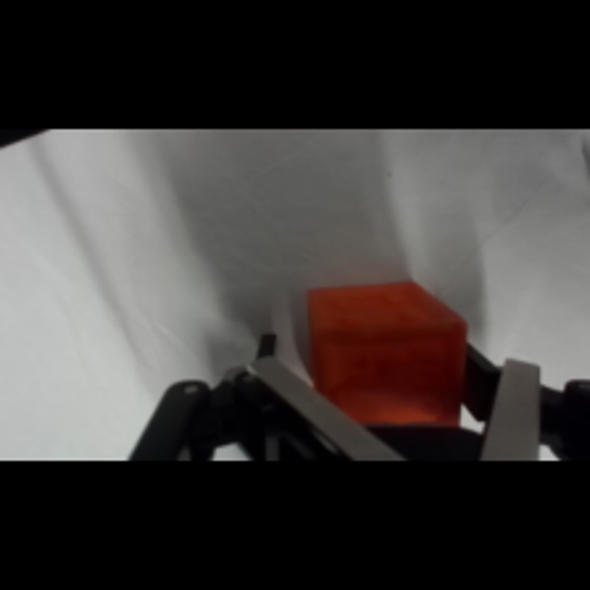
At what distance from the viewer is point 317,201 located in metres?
0.15

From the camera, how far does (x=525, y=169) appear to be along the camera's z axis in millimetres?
150

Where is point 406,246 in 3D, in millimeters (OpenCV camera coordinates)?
(55, -26, 157)

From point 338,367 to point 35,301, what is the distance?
0.16 metres

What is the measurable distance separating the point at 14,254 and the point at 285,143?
0.463 feet

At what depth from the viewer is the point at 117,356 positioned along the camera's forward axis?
6.67 inches

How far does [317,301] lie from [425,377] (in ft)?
0.17

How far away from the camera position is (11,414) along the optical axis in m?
0.18

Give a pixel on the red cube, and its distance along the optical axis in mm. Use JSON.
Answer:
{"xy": [385, 348], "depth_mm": 113}

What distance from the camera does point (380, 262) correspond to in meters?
0.16

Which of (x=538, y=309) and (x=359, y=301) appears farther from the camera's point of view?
(x=538, y=309)

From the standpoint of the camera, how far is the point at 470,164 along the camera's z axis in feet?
0.49

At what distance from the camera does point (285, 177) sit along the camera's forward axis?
0.15m

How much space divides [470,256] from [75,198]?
192 mm

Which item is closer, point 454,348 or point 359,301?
point 454,348

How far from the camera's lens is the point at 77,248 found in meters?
0.15

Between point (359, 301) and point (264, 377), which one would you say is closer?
point (264, 377)

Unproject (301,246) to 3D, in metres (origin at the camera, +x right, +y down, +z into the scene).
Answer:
(0.003, -0.026, 0.156)
